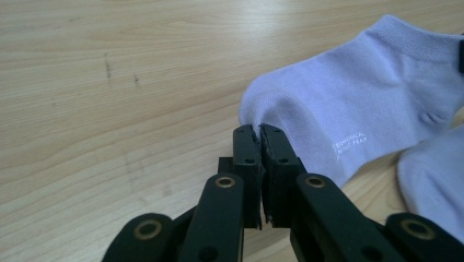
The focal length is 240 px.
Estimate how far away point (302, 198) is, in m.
0.07
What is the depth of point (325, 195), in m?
0.07
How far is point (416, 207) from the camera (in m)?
0.17
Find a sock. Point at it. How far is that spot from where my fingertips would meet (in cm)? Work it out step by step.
Where the fingertips would meet: pixel (252, 146), depth: about 11.4 cm
Sock: pixel (366, 99), depth: about 16.3 cm
Forward = object depth - fingertip depth = 16.3 - 11.4 = 4.9 cm
Right of the fingertips: about 8.3 cm
Down from the fingertips: about -2.9 cm
Total distance = sqrt(forward^2 + right^2 + down^2) = sqrt(4.9^2 + 8.3^2 + (-2.9)^2) = 10.1 cm
